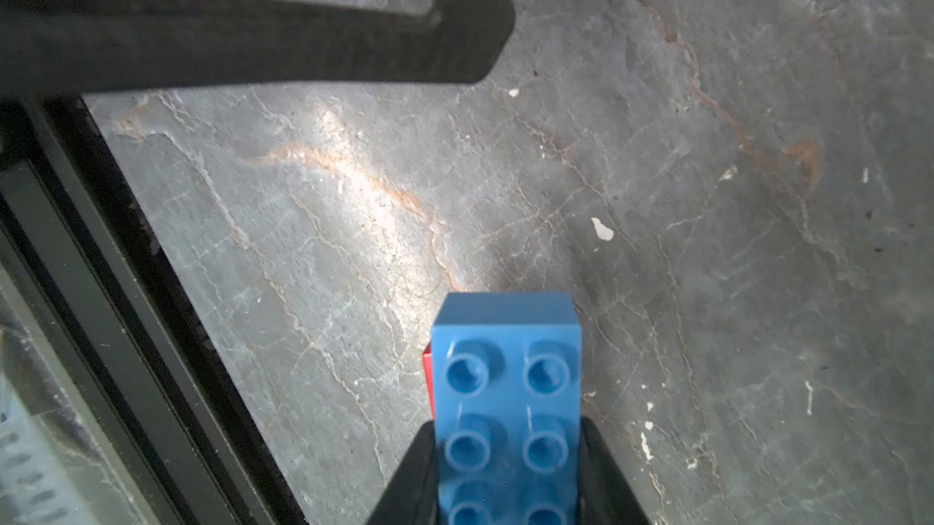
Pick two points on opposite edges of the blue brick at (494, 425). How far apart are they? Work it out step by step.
True size ≈ 3.1 cm
Edges: (435, 425), (578, 425)
Size in the image = 578 − 435 = 143 px
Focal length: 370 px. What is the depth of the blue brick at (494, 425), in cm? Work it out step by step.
Distance from the camera = focal length × true size / size in the image = 370 × 3.1 / 143 = 8.0 cm
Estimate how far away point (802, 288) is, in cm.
15.4
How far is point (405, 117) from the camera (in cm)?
15.2
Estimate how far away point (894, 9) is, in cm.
13.6
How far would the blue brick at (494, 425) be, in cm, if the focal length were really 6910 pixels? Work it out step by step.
Distance from the camera = focal length × true size / size in the image = 6910 × 3.1 / 143 = 149.8 cm
